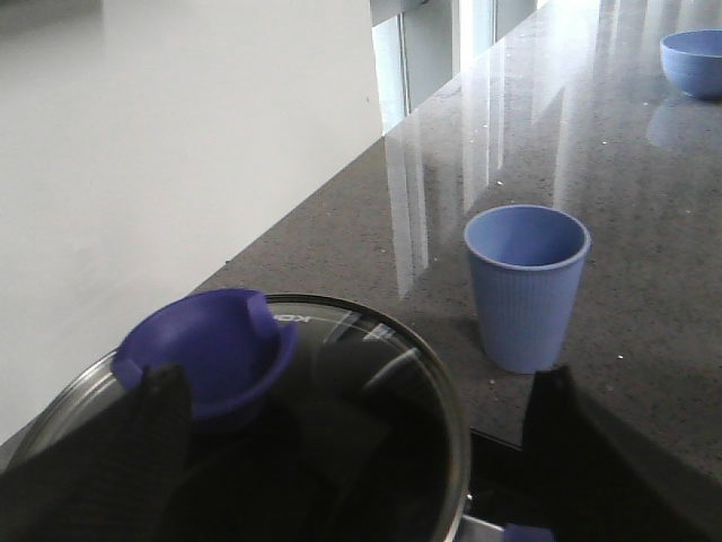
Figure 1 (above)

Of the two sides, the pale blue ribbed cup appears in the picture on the right.
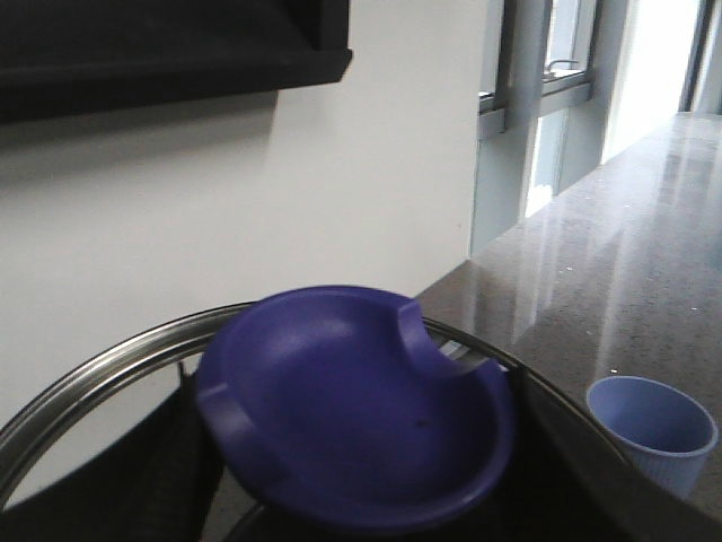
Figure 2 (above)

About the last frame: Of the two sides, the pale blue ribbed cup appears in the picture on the right.
